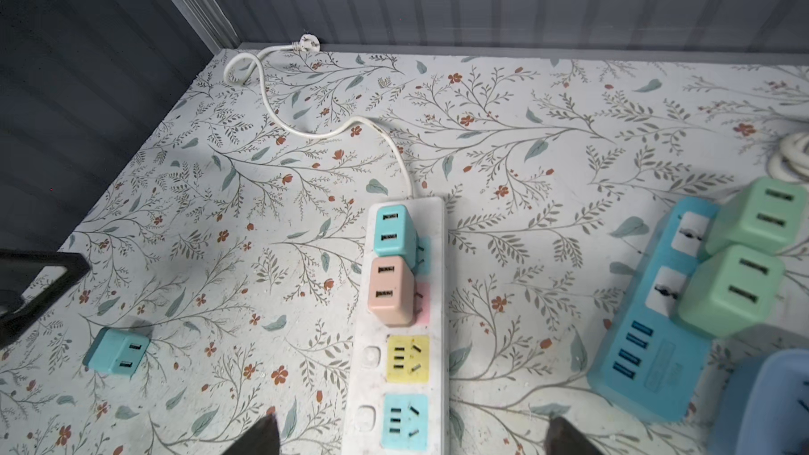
With x set to the loose teal plug at (119, 358)'s center column, would img[:, :x] contain the white power strip's center?
no
Spin the picture half a turn in its own plane. Which side of the pink-beige plug at (391, 289) is the loose teal plug at (119, 358) on then, left or right?
right
Which way would a fan aimed from the pink-beige plug at (391, 289) at the blue socket block at (659, 324) push the air, right or left as seen by the camera?
right
Which way would a fan aimed from the blue socket block at (659, 324) at the white power strip push the air, right or left as seen by the camera?
left
Judging sizes from this photo as if everything were the same distance away, would you underestimate or overestimate the size of the blue socket block at (659, 324) relative to the loose teal plug at (119, 358)?
overestimate
